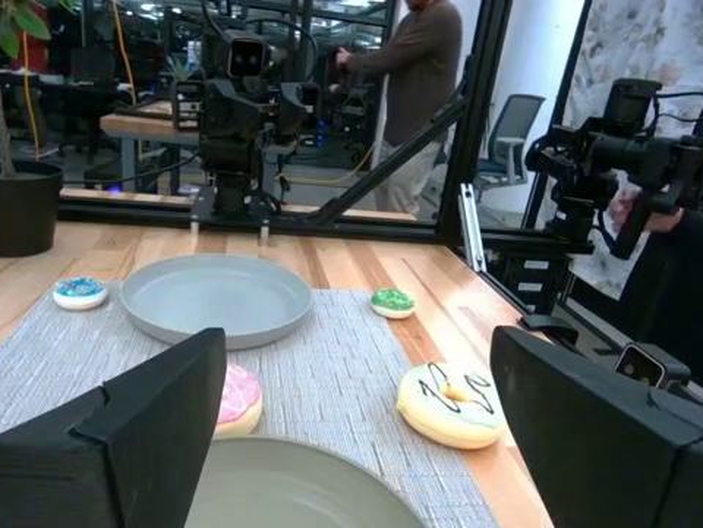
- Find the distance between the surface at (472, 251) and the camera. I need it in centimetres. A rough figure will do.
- It's roughly 75 cm from the lens.
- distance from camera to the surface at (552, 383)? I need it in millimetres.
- 84 mm, roughly.
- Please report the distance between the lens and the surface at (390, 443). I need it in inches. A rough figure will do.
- It's 14 in away.
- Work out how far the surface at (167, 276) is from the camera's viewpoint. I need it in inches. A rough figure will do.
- 21 in, roughly.
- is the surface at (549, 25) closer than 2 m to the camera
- no
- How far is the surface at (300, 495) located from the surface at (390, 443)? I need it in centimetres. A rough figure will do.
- That's roughly 9 cm.
